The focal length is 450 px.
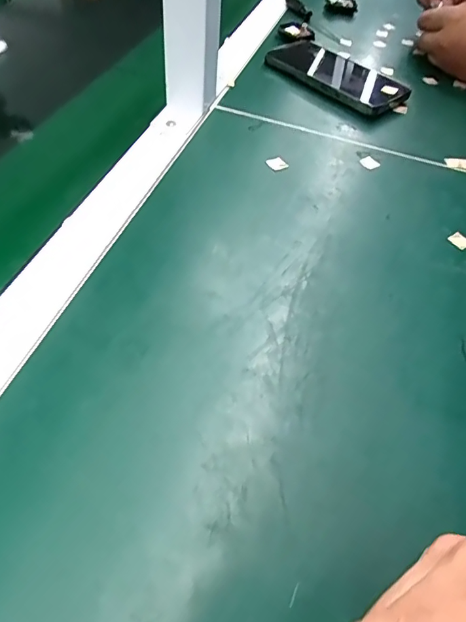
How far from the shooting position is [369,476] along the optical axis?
0.809 ft

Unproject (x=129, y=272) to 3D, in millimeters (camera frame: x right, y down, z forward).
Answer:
(-75, -28, 329)

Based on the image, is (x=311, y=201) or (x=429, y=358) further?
(x=311, y=201)

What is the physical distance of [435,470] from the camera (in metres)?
0.252

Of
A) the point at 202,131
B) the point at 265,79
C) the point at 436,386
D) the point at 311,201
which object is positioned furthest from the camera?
the point at 265,79

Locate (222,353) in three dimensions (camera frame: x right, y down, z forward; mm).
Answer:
(-7, 27, 285)

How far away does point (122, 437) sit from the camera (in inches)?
9.58

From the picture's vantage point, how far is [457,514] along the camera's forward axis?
23.4 centimetres

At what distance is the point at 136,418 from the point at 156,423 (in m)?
0.011

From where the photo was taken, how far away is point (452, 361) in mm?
307

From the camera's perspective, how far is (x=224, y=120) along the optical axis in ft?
1.521

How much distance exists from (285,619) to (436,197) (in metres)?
0.360

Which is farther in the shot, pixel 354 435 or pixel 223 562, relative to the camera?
pixel 354 435

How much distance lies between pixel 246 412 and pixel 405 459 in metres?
0.093

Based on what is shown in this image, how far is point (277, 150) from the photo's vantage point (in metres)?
0.430

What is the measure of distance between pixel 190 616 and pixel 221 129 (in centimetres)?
40.5

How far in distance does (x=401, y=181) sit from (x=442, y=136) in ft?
0.304

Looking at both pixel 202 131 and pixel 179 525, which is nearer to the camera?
pixel 179 525

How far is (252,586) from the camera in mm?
211

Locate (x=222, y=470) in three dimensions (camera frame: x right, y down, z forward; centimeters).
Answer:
(-0.5, 8.4, 23.9)

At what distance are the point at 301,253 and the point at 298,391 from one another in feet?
0.388

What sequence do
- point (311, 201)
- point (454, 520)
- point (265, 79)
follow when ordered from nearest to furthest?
point (454, 520) < point (311, 201) < point (265, 79)

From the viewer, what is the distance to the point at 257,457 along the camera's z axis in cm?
24.6
